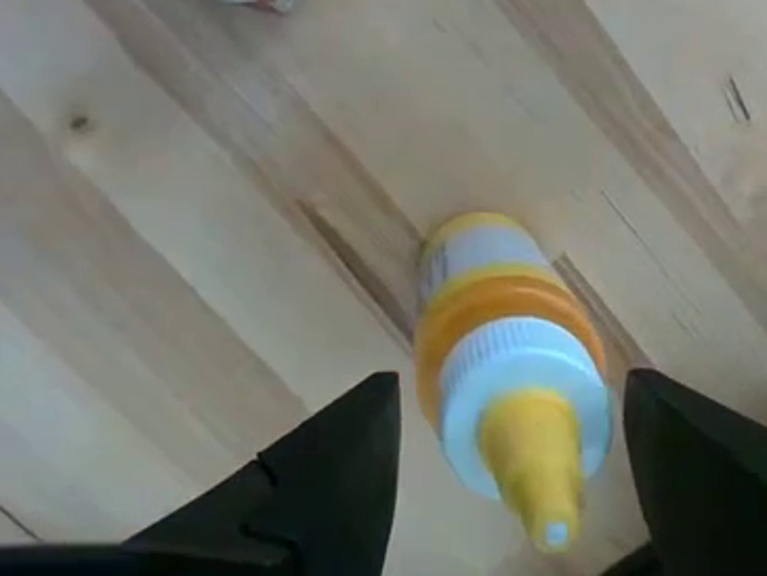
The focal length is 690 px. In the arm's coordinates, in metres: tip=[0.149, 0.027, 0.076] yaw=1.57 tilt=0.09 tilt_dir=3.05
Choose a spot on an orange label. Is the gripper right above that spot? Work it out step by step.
Orange label: at (475, 299)
Where the gripper would land: (528, 407)
Gap right in the picture ≈ -0.008 m
Gap up in the picture ≈ 0.013 m
Picture right, in the arm's axes = (cos(yaw), sin(yaw)) = (cos(1.57), sin(1.57)) = (0.001, 1.000)
Picture up, in the arm's axes = (-sin(yaw), cos(yaw)) = (-1.000, 0.001)
Move = gap right × picture right + gap up × picture up = -0.008 × (0.001, 1.000) + 0.013 × (-1.000, 0.001) = (-0.013, -0.008) m
Target = tip + move = (0.149, 0.027) + (-0.013, -0.008) = (0.136, 0.019) m
Length of the move = √((-0.013)² + (-0.008)²) = 0.015 m
Lined up (within 0.02 m)? 0.015 < 0.02, so yes
